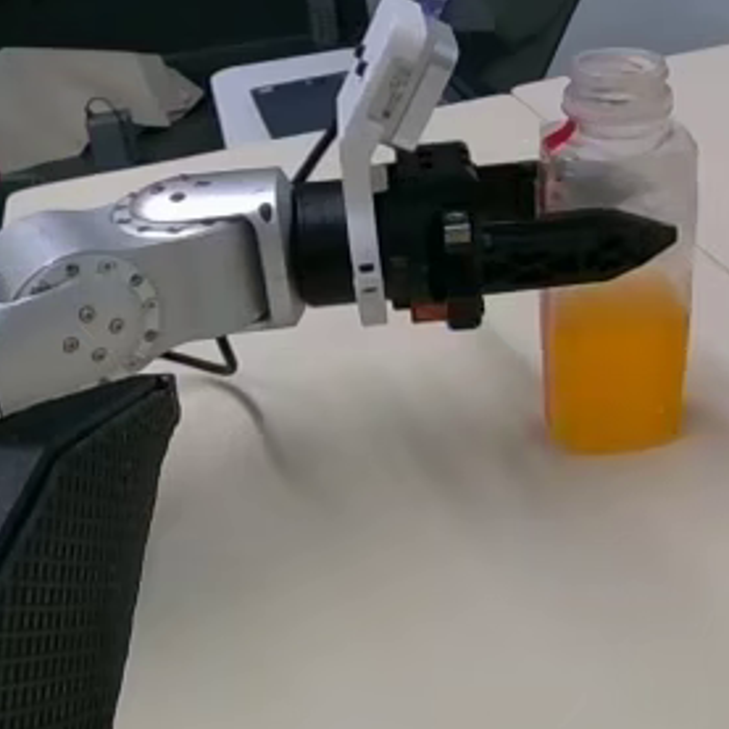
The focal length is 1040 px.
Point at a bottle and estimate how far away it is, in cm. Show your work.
Pixel: (619, 335)
Edges: (619, 51), (619, 451)
Size in the image = 451 − 51 = 400 px
Physical size ≈ 15.7 cm
Distance from the camera = focal length × physical size / size in the image = 1040 × 15.7 / 400 = 40.8 cm
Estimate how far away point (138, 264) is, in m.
0.361
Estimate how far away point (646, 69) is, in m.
0.359
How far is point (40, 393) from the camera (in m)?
0.353
